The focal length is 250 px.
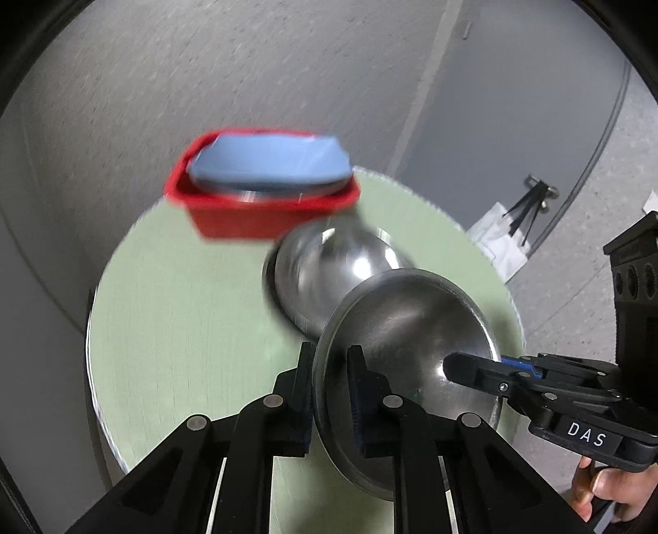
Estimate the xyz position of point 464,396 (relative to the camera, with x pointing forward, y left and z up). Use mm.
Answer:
(149, -94, -81)

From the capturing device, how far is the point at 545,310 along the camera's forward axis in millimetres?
665

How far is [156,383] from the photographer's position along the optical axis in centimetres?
17.0

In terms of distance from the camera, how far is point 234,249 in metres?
0.284

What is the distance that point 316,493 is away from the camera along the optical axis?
0.497 ft

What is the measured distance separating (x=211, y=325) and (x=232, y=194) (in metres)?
0.141

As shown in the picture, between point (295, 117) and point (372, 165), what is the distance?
19.94 inches

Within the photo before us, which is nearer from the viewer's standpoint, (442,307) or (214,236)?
(442,307)

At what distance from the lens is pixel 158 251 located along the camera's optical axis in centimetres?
25.5

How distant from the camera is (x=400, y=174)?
4.152ft

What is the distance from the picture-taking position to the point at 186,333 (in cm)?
21.0

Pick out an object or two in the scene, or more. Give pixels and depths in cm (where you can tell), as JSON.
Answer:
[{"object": "red bin", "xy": [247, 222]}, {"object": "round green table", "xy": [173, 329], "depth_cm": 20.8}, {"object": "blue plate", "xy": [267, 164]}, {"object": "white bag", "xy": [502, 238], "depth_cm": 77.8}]

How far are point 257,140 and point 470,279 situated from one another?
41.1 centimetres

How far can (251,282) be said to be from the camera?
0.263 meters

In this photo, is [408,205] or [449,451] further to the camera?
[408,205]

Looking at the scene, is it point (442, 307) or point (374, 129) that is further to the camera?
point (374, 129)

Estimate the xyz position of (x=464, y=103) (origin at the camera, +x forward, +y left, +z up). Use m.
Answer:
(0.782, -0.583, 0.779)

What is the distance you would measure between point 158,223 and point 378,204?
0.347 meters
